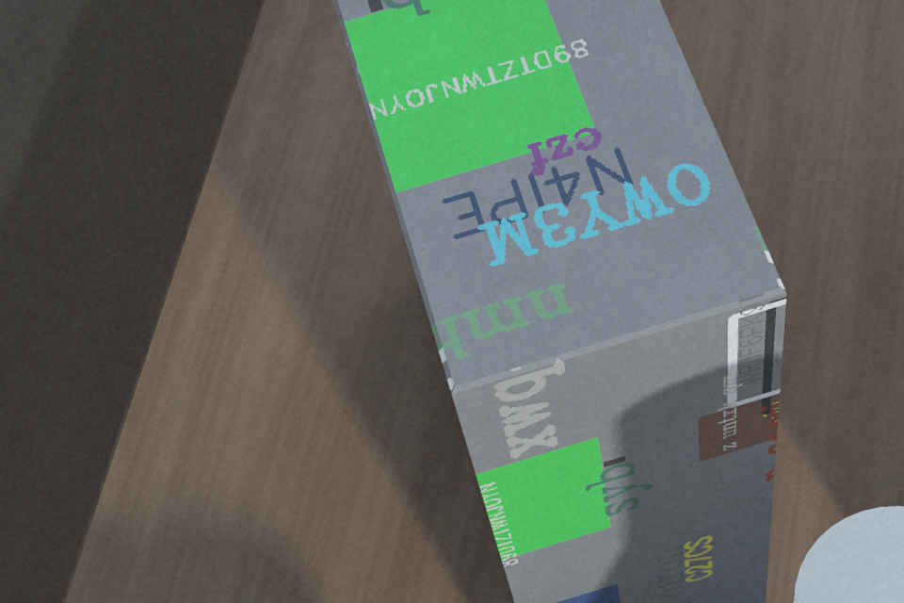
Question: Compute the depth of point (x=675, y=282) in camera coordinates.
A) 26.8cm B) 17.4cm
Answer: A

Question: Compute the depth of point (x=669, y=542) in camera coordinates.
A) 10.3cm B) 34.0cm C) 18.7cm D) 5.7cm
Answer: B

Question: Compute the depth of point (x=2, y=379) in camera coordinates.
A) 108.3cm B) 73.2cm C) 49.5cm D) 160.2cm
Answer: B

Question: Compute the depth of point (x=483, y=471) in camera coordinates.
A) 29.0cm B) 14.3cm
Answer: A

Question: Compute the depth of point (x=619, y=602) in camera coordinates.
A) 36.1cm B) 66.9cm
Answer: A

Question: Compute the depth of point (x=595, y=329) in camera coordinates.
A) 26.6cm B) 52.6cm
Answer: A

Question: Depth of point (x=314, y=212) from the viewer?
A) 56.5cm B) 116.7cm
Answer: A

